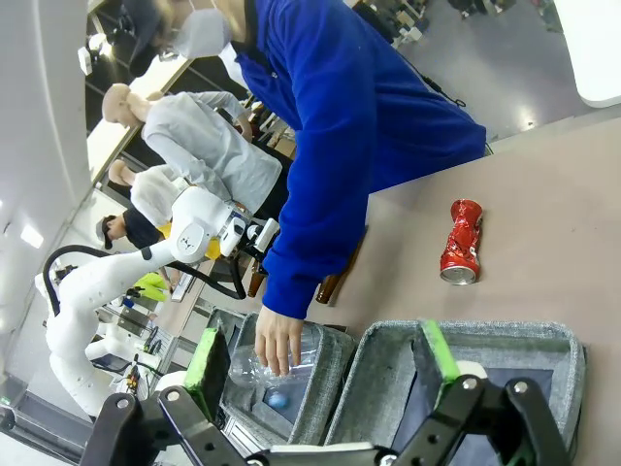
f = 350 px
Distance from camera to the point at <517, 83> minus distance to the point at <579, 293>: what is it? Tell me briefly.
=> It's 150.3 cm deeper.
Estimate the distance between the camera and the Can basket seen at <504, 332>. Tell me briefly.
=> I'd estimate 30.4 cm.
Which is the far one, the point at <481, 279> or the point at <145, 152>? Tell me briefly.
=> Looks like the point at <145, 152>.
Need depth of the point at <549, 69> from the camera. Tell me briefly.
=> Roughly 161.3 cm.
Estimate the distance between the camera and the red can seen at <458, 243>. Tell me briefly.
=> I'd say 46.5 cm.
